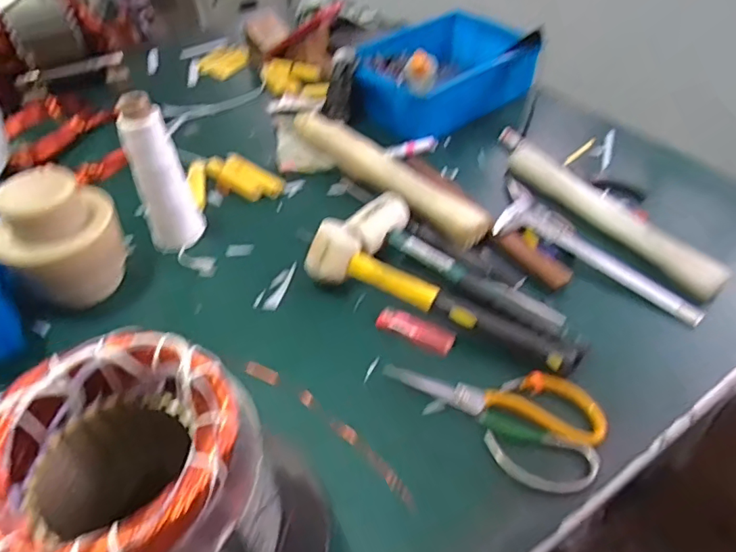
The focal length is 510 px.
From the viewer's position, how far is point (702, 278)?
0.54 meters

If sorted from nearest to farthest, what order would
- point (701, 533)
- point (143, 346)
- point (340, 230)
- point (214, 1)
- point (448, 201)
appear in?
point (143, 346), point (340, 230), point (448, 201), point (701, 533), point (214, 1)

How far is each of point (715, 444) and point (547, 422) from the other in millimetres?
658

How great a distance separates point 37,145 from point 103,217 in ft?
1.22

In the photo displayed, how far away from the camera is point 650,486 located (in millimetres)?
1043

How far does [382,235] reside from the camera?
57.8cm

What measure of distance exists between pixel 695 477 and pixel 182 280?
97.2 centimetres

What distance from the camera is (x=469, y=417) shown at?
446 millimetres

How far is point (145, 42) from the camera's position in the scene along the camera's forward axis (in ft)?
4.67

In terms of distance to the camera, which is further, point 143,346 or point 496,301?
point 496,301

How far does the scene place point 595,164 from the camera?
29.58 inches

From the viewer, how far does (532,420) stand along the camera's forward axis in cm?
43.8

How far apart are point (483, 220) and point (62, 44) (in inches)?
31.47

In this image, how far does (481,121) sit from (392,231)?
425mm

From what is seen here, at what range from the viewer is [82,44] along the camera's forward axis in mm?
902

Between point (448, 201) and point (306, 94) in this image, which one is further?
point (306, 94)

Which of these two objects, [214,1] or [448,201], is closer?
[448,201]

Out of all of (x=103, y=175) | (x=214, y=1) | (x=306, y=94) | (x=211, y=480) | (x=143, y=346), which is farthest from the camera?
(x=214, y=1)

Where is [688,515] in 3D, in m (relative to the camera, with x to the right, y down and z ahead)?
(0.625, 0.468, 1.001)

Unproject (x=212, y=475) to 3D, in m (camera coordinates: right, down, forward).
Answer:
(-0.075, 0.096, 0.247)

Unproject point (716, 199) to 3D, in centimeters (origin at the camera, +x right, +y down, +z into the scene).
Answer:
(51.7, -11.3, 76.1)

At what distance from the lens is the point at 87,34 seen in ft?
2.97

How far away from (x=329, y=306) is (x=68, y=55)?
73.4 centimetres
